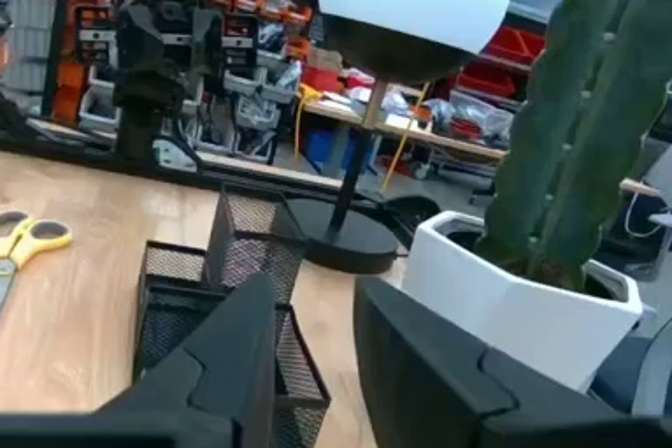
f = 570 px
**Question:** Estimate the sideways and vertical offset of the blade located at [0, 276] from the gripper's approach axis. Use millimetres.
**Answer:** Left 205 mm, down 150 mm

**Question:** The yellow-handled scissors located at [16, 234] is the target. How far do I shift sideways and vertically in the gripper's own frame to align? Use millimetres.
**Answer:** Left 218 mm, down 144 mm

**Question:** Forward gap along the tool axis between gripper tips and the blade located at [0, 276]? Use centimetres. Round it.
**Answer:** About 28 cm

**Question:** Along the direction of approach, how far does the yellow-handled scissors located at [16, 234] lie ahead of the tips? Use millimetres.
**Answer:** About 350 mm

